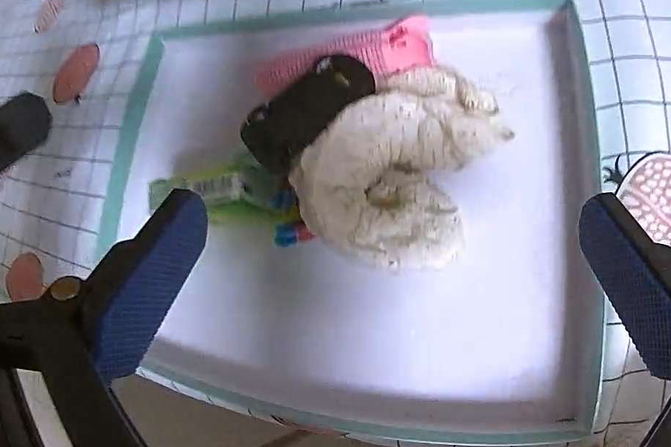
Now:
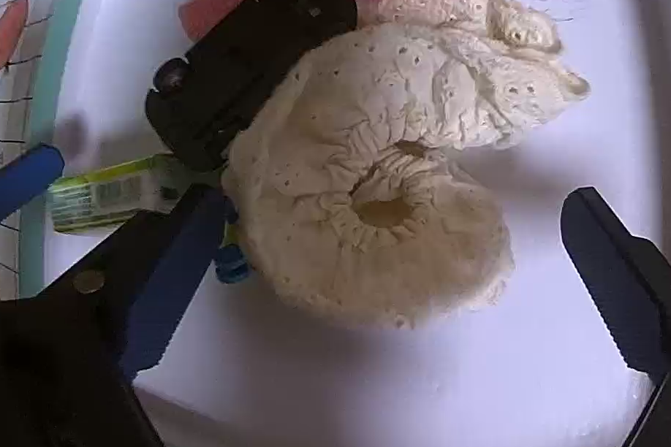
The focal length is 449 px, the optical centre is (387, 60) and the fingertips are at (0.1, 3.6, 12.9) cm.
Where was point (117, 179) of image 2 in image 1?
[212, 178]
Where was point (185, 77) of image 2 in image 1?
[266, 116]
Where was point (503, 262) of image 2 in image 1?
[457, 241]
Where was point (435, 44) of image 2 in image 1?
[420, 106]
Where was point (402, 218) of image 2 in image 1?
[396, 206]
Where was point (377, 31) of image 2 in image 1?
[387, 96]
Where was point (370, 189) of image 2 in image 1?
[377, 188]
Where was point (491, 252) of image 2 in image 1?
[450, 233]
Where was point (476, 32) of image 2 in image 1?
[446, 100]
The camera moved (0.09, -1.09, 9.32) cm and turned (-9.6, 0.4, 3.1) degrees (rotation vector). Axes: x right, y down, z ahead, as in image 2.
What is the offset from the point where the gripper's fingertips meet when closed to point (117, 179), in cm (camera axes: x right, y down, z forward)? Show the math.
Same point in image 1: (212, 178)
Lens distortion: too large to triangulate
Depth by eye ≈ 12.7 cm
Right of the camera ≈ -9.0 cm
Down from the camera ≈ 4.0 cm
From the fingertips = (right, down, depth) − fingertips = (-9.0, 4.0, 12.7) − (0.1, 3.6, 12.9) = (-9.1, 0.4, -0.2) cm
If I closed now, would that point be between the fingertips? no
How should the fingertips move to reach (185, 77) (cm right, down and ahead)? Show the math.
Same point in image 1: (266, 116)
Lens distortion: too large to triangulate
Depth by eye ≈ 12.6 cm
Right of the camera ≈ -6.1 cm
Down from the camera ≈ 0.5 cm
From the fingertips = (right, down, depth) − fingertips = (-6.1, 0.5, 12.6) − (0.1, 3.6, 12.9) = (-6.2, -3.1, -0.3) cm
If I closed now, would that point be between the fingertips? no
